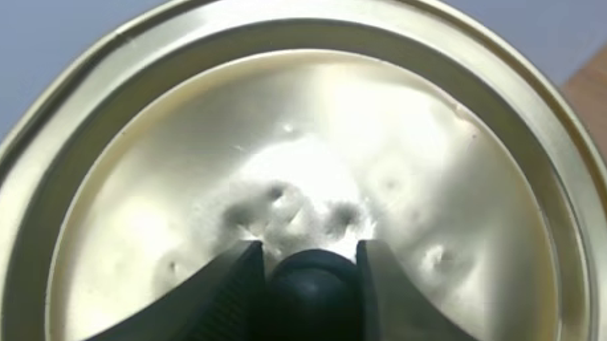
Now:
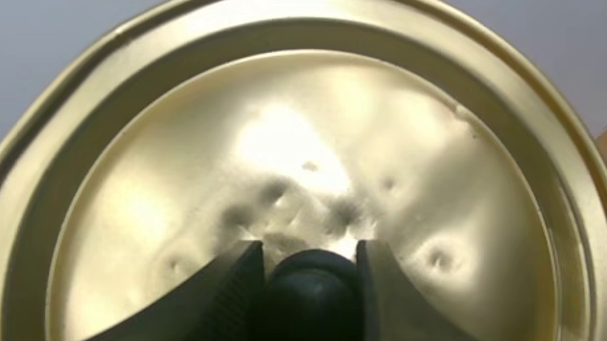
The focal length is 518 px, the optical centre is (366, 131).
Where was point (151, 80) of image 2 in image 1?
moved
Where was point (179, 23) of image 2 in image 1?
moved
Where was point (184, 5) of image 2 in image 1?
moved
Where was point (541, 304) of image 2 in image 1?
moved
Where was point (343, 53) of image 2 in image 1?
moved
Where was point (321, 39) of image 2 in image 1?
moved
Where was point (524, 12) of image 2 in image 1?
out of view
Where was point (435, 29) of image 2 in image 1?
moved
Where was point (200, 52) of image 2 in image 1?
moved
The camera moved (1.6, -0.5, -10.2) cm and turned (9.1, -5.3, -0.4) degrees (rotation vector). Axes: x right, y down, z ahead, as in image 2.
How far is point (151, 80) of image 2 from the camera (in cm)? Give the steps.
Match in image 1: it moved, so can't triangulate
Depth by eye ≈ 14.5 cm
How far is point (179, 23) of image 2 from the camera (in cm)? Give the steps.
Match in image 1: it moved, so can't triangulate
Depth by eye ≈ 14.4 cm
